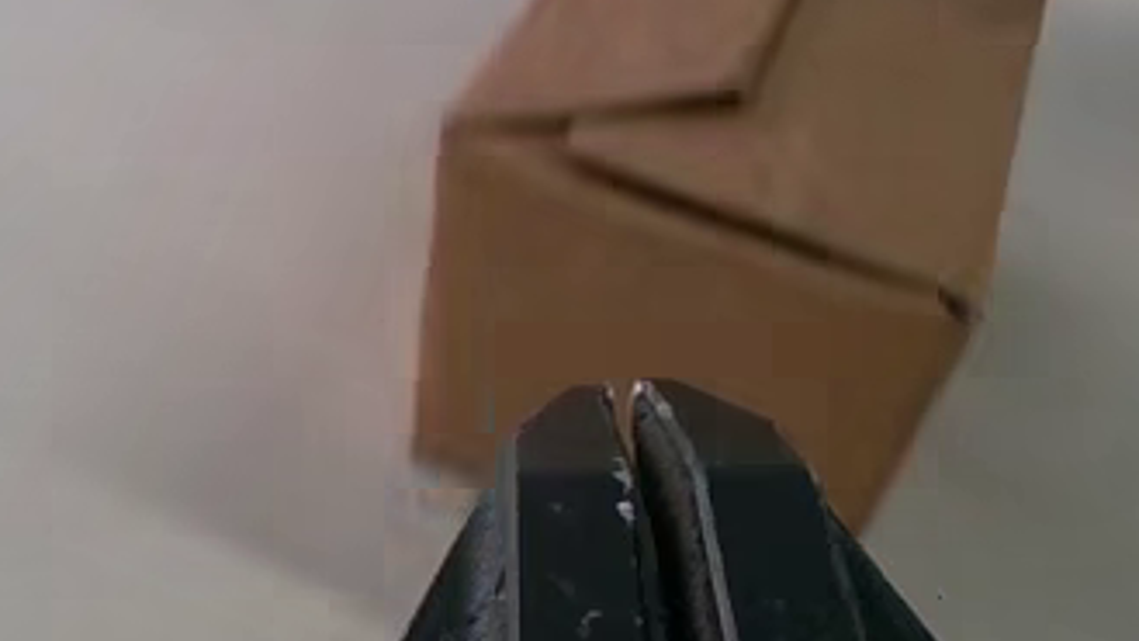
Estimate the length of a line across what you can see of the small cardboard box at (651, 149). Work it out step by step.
Real size ≈ 6.9 cm
Opposite edges: (451, 109), (997, 219)
Size in pixels = √((997 - 451)² + (219 - 109)²) = 557 px
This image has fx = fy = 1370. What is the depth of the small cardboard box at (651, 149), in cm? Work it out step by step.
Depth = focal length × real size / size in pixels = 1370 × 6.9 / 557 = 17.0 cm
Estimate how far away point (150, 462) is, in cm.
19.9
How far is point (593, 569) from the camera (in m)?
0.07
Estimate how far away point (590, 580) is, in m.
0.07
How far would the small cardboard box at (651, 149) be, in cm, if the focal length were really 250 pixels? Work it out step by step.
Depth = focal length × real size / size in pixels = 250 × 6.9 / 557 = 3.1 cm
